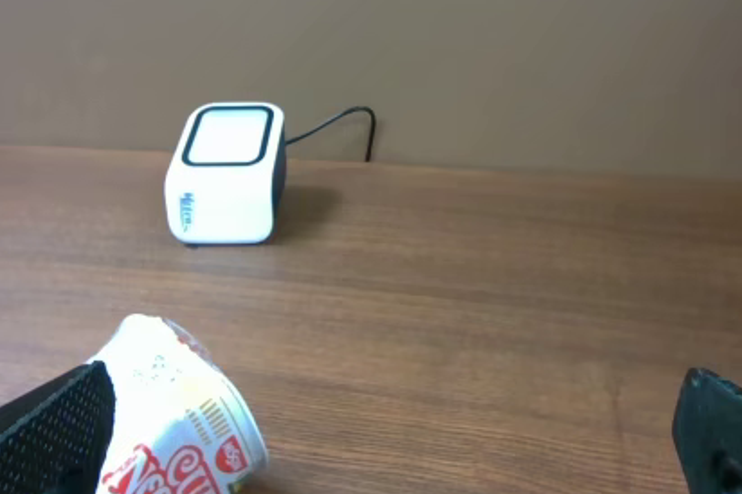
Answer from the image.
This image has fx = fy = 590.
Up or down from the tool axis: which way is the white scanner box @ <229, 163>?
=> Down
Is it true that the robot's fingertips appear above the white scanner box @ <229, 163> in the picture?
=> No
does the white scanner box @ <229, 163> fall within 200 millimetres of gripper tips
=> No
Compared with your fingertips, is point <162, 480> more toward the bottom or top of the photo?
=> Bottom
